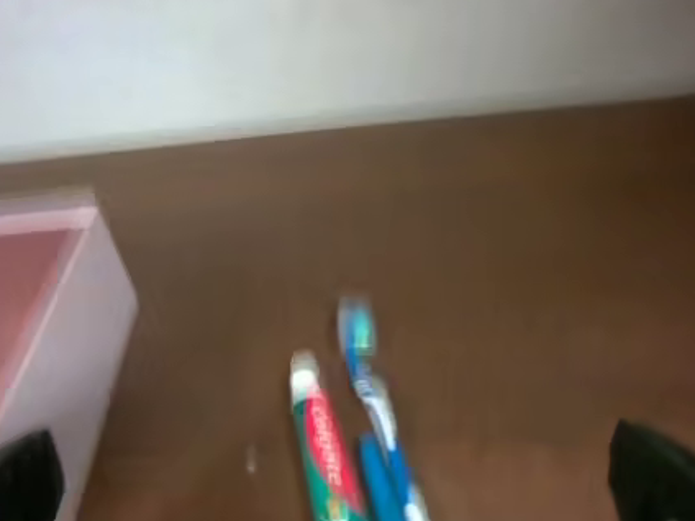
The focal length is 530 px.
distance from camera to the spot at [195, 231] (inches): 18.6
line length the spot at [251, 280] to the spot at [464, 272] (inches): 6.5
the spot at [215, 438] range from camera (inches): 12.5
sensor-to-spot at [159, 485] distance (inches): 11.6
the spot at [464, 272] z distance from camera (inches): 16.3
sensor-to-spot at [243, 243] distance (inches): 18.0
